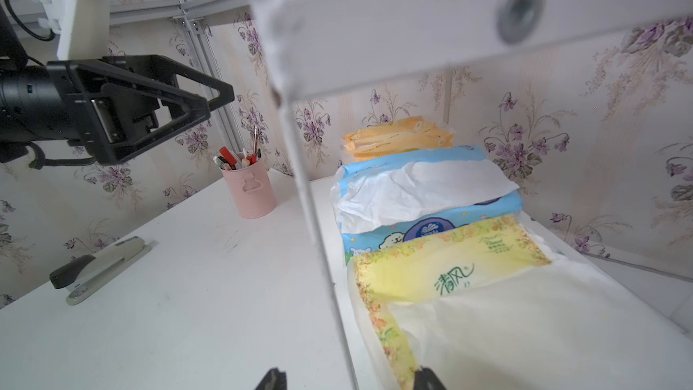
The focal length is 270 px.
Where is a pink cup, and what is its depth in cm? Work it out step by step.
Pixel: (247, 181)
Endpoints: (243, 168), (259, 216)
Apparent size = √((259 − 243)² + (216 − 168)²) = 51 px
True size ≈ 11.1 cm
Distance from the camera = focal length × true size ÷ apparent size = 270 × 11.1 ÷ 51 = 58.8 cm
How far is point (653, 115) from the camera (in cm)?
33.5
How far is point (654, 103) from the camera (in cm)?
32.9
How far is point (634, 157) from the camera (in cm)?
36.4
